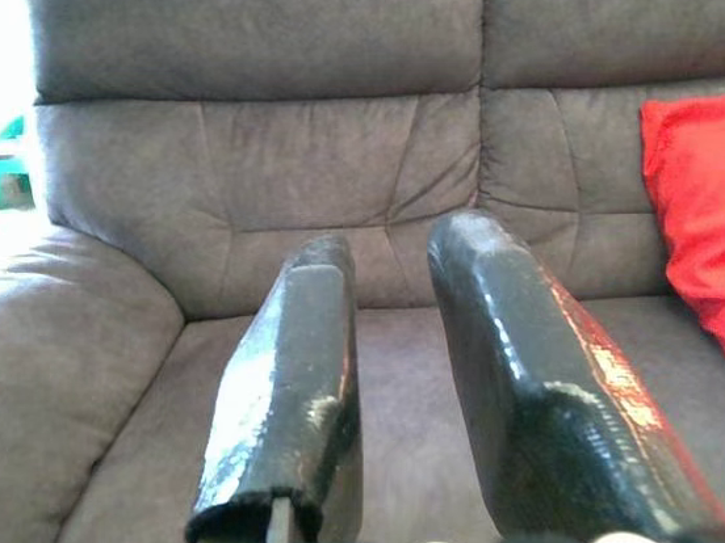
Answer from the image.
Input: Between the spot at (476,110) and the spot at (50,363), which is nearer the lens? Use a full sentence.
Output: Between the spot at (50,363) and the spot at (476,110), the lens is nearest to the spot at (50,363).
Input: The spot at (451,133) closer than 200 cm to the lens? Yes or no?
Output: Yes
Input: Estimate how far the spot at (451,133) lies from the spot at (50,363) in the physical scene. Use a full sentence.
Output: The distance of the spot at (50,363) from the spot at (451,133) is about 59.5 cm.
